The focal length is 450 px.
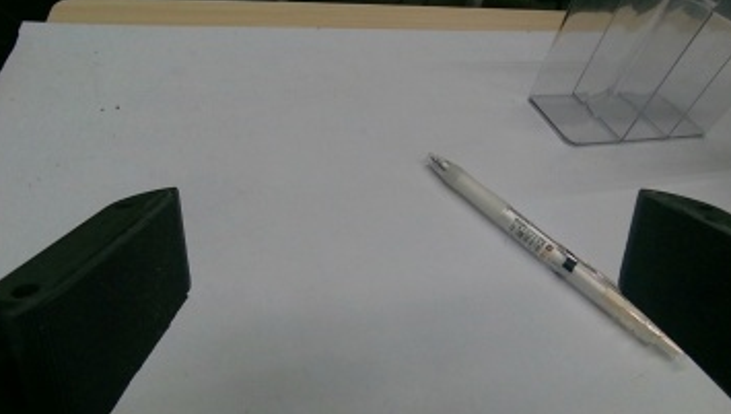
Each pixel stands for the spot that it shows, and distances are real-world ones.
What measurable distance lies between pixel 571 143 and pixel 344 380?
0.725 feet

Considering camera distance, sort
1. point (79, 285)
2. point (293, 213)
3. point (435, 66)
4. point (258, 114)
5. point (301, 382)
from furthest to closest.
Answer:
point (435, 66) → point (258, 114) → point (293, 213) → point (301, 382) → point (79, 285)

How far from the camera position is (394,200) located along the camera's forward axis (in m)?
0.234

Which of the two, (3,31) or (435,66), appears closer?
(435,66)

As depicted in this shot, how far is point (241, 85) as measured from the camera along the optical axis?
288 mm

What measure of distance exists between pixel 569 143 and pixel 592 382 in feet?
0.551

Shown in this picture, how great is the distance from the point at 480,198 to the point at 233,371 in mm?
144

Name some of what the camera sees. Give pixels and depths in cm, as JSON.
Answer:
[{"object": "organizer", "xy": [647, 58], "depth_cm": 25.0}, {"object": "pen", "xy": [544, 252], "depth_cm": 21.3}]

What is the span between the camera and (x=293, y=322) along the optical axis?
17.9cm

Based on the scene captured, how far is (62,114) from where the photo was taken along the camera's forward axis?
0.246m

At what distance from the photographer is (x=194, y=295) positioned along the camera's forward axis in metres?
0.182

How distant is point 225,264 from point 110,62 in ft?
0.591

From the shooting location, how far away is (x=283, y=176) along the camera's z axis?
23.6cm

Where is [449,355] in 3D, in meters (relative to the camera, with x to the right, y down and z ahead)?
(0.034, 0.059, 0.178)

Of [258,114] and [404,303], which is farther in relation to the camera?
[258,114]

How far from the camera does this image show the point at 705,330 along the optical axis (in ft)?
0.250

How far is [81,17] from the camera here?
1.159 ft

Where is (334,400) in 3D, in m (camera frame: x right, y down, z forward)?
(-0.011, 0.069, 0.161)
